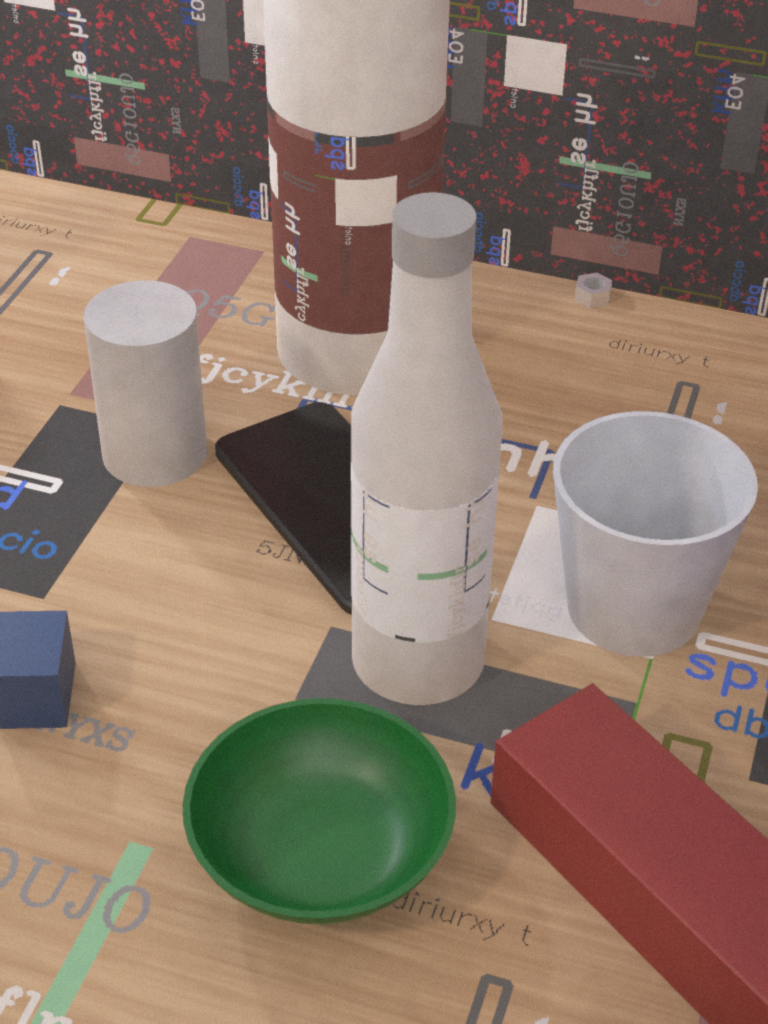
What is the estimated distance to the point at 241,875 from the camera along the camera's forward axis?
65.3 cm

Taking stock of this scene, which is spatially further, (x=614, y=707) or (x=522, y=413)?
(x=522, y=413)

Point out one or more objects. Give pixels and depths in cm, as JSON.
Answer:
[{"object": "bowl", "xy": [319, 810], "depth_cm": 68.3}, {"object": "bottle", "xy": [425, 470], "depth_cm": 63.9}]

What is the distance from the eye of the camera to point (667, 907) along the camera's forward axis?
0.606 metres

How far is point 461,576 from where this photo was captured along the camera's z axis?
684mm

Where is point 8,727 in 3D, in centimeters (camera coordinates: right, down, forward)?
(-16.2, 9.3, 71.8)

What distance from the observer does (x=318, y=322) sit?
86.5 centimetres

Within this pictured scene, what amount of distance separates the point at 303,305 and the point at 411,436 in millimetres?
249

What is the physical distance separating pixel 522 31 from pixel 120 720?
1.851ft

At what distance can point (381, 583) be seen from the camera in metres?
0.688

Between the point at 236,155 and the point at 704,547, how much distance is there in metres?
0.622

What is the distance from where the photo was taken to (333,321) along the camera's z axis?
0.861 meters

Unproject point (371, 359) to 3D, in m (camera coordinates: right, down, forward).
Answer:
(-0.007, -0.080, 0.877)

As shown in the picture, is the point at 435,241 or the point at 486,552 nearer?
the point at 435,241

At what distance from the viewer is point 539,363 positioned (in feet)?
3.000

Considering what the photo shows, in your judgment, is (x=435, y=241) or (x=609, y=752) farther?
(x=609, y=752)

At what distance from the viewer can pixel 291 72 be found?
779 mm

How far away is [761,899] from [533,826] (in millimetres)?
99
